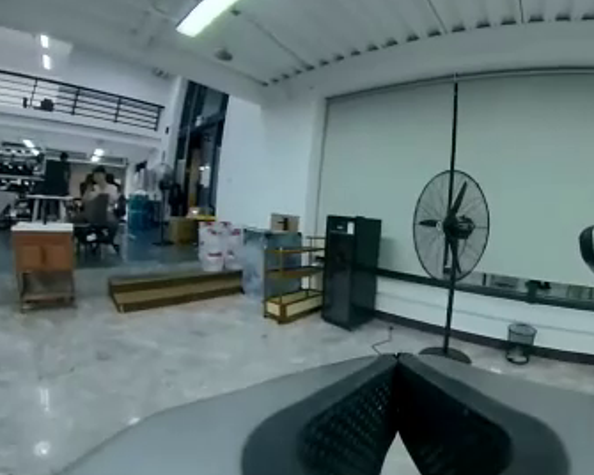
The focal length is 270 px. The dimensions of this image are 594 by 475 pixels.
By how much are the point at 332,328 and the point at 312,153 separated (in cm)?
219.4

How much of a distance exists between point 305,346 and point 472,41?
320.6 cm

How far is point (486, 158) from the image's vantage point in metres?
2.001

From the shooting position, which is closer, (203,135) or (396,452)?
(396,452)

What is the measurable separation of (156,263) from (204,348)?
2129 mm

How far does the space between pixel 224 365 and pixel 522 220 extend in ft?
8.886

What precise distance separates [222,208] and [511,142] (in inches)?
185.08

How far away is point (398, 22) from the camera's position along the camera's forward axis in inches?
78.63

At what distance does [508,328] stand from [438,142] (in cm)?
194.1

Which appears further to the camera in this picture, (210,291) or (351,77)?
(210,291)

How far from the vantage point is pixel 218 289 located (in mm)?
3485

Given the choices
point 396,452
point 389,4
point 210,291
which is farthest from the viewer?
point 210,291

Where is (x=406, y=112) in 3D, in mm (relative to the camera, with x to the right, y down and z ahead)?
(1151, -1414, 2617)

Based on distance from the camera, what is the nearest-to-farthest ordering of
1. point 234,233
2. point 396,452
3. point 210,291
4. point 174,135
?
point 396,452, point 210,291, point 234,233, point 174,135

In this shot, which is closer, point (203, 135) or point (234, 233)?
point (234, 233)

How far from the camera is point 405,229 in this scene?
8.831 ft

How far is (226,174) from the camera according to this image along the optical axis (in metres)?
5.068

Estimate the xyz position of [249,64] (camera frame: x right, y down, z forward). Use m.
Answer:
(-0.791, -2.332, 3.437)

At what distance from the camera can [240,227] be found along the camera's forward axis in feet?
13.723

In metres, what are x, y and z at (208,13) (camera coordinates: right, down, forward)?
(-0.861, -1.769, 1.875)

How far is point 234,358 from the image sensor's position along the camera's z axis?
2.033m

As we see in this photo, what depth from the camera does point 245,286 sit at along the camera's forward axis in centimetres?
357.0

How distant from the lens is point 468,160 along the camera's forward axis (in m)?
2.134
